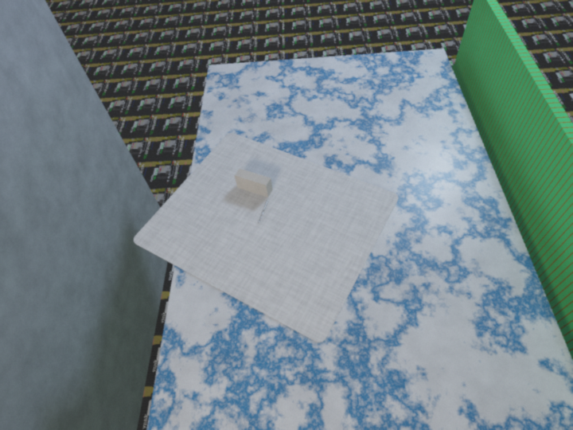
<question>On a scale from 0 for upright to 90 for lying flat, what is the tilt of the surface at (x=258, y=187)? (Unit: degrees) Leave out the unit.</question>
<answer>1</answer>
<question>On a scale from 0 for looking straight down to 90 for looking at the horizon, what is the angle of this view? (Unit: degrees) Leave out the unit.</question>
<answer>35</answer>
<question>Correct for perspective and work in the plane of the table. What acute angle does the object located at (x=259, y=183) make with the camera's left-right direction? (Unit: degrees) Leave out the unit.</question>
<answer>24</answer>
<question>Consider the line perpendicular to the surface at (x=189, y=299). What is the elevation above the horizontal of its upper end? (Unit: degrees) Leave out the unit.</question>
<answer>90</answer>
